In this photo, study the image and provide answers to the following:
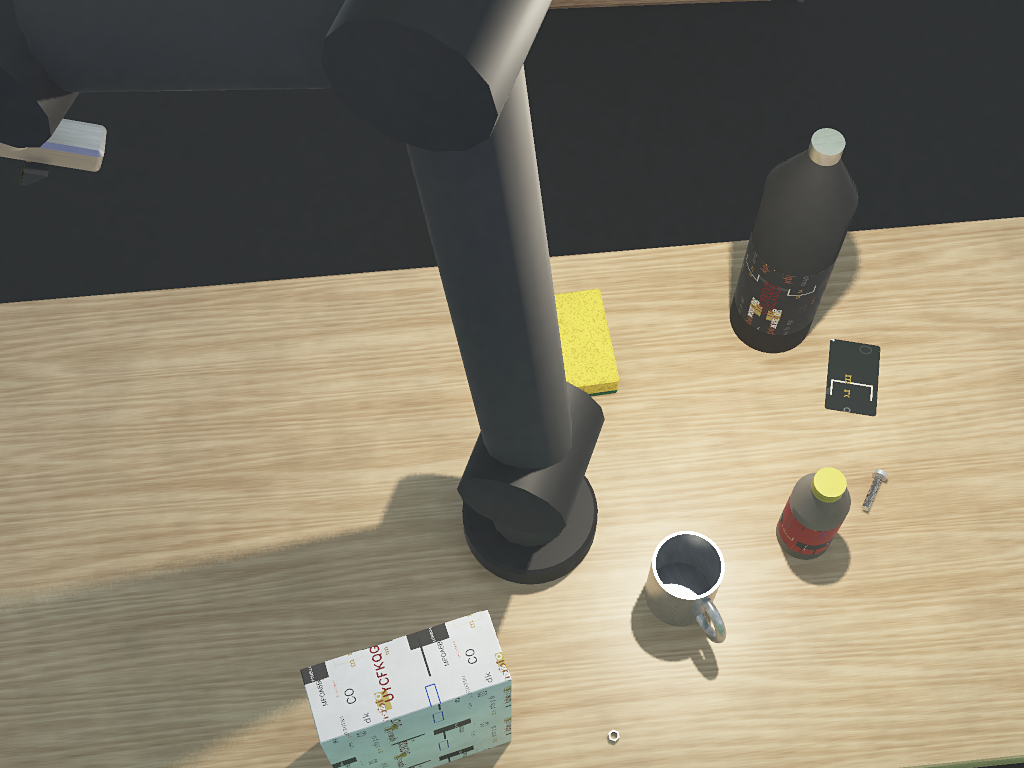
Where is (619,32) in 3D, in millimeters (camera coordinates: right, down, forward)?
(207, -676, 2633)

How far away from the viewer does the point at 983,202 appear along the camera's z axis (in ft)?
8.041

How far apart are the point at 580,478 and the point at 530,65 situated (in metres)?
1.541

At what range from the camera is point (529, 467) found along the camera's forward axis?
1172mm

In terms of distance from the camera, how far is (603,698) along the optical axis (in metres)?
1.301

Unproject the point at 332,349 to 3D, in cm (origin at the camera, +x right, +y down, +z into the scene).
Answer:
(-19.3, -3.7, 147.5)

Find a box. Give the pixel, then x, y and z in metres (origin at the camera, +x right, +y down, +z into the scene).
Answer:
(414,698), at (-0.077, 0.249, 1.086)

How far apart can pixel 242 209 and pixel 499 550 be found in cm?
129.5

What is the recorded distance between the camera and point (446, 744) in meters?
1.209

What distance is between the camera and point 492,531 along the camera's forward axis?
1341 millimetres

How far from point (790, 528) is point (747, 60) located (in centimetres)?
149.3

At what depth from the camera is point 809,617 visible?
133.7 cm

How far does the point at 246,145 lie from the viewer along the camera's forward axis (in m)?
2.509

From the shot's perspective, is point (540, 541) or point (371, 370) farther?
point (371, 370)

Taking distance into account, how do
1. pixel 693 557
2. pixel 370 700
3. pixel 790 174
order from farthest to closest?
1. pixel 693 557
2. pixel 790 174
3. pixel 370 700

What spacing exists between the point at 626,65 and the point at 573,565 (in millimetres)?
1484

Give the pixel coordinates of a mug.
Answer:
[687,576]

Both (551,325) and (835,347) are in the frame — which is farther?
(835,347)

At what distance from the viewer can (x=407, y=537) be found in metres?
1.376
